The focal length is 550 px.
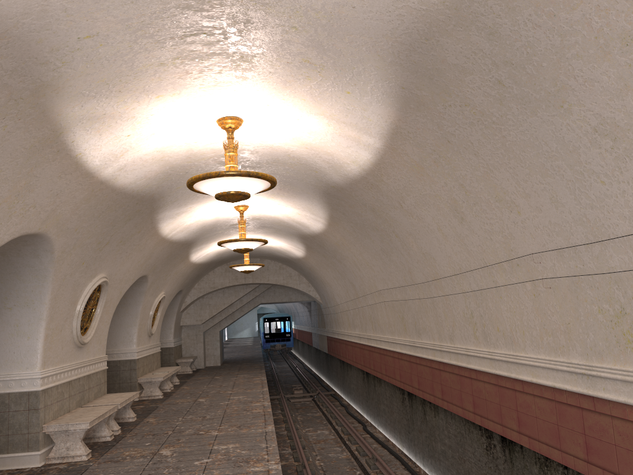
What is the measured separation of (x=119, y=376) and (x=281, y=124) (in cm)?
928

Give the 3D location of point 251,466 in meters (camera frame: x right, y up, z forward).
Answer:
(-0.78, -2.75, 6.60)

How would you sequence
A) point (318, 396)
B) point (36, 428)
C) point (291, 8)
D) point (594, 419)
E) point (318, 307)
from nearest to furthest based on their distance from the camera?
1. point (291, 8)
2. point (594, 419)
3. point (36, 428)
4. point (318, 396)
5. point (318, 307)

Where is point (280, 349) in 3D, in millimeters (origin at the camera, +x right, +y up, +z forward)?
(-2562, -8043, 39514)

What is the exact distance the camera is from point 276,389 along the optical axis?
21391mm

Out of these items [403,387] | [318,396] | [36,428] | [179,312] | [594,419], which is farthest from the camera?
[179,312]

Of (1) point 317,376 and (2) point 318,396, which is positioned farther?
(1) point 317,376

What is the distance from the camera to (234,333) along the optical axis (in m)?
56.8

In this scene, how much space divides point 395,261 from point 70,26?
6.33 metres

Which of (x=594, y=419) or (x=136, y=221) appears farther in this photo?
(x=136, y=221)

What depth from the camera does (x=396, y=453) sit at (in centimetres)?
1082

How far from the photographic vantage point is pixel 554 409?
500 cm

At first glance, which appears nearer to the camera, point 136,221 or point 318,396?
point 136,221

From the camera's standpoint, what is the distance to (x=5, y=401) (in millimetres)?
7278

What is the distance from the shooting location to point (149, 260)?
11.5 meters

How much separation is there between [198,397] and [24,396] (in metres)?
6.04

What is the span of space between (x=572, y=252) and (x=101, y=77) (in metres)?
4.08

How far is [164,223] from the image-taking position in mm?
10116

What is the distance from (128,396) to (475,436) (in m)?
6.17

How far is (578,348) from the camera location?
4555 mm

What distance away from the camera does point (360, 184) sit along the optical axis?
753 cm

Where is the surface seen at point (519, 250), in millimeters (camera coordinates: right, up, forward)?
(1894, -124, 5112)

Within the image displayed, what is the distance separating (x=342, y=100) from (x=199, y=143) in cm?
230
